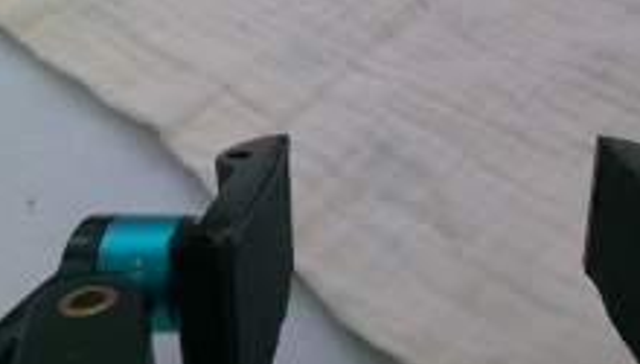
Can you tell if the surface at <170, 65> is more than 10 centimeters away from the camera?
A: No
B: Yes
B
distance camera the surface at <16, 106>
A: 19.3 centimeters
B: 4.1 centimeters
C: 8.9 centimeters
A
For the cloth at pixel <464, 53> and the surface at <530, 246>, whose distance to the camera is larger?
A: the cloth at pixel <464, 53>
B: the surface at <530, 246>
A
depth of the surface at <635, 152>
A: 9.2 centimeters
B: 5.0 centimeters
A
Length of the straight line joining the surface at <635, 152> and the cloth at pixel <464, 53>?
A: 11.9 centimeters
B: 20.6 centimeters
A
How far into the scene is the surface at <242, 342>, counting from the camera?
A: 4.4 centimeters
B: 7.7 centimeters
B
